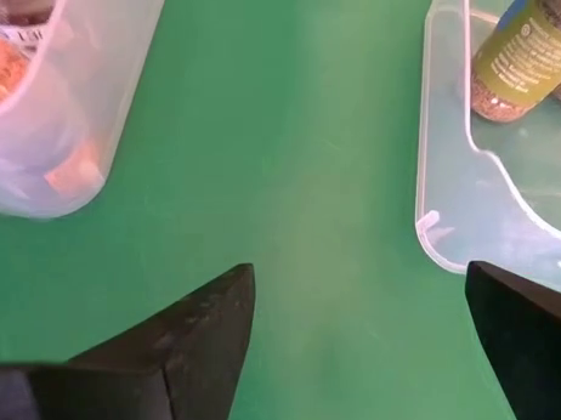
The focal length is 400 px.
Input: In the wrist cam, what up/down offset separates the end effector's pointing axis from the brown nutrition label at [530, 55] in m? No need to be exact.
Output: 0.06 up
Input: What is the forward (approach-axis) distance from the jaw tips to the tan-lidded spice jar at [551, 32] in m? No need to be exact.
Output: 0.09
Input: If I wanted my jaws lined up with the brown nutrition label at [530, 55], how far would I slide sideways in m? No need to be exact.
Output: 0.09 right
Input: How far must I translate sideways so my jaws align with the tan-lidded spice jar at [551, 32] in m? No need to be exact.
Output: 0.09 right
Input: wrist view, fingers at the tan-lidded spice jar at [551, 32], up or down?
Output: up
Input: Approach-axis distance from fingertips to the brown nutrition label at [530, 55], please. Give it in m. No need to be exact.
Output: 0.10
